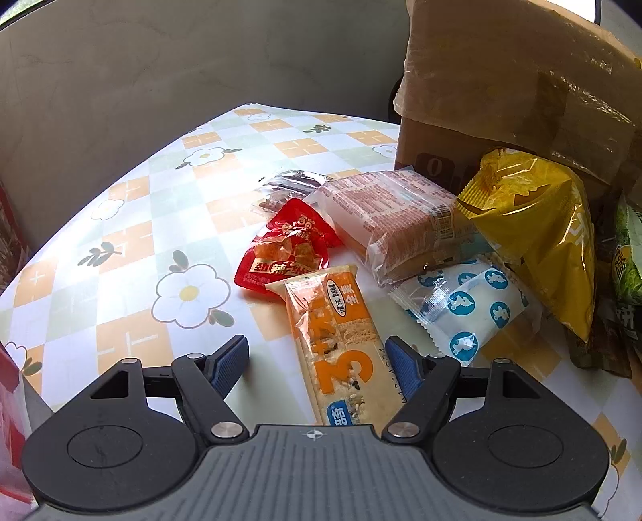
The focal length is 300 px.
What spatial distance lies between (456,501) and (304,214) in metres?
0.201

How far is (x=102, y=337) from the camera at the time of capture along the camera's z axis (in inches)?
6.41

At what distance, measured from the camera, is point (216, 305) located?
0.186 meters

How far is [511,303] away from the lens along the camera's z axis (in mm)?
152

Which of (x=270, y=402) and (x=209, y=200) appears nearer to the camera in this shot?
(x=270, y=402)

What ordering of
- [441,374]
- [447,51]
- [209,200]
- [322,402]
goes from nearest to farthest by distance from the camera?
[441,374] < [322,402] < [447,51] < [209,200]

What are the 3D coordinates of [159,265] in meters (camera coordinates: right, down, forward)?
(-0.122, -0.004, 0.212)

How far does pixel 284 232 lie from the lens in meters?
0.210

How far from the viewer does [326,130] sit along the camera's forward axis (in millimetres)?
414

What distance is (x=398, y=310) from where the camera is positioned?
18.3cm

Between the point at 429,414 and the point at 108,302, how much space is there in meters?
0.219

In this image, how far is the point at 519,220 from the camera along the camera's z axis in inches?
5.06

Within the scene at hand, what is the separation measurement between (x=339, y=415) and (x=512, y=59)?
0.259 meters

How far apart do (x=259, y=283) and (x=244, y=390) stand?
70 mm

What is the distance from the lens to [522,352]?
0.157 metres

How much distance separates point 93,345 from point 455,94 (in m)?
0.322

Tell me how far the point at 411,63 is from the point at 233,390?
0.259 meters

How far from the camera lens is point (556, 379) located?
0.140m

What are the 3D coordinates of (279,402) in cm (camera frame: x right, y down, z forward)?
(-1.9, 6.8, 14.2)

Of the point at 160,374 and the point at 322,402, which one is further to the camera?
the point at 322,402

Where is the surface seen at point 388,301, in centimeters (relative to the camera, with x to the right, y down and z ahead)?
(4.6, 2.0, 18.8)

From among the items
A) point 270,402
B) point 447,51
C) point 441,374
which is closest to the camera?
point 441,374

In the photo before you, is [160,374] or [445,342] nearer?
[160,374]
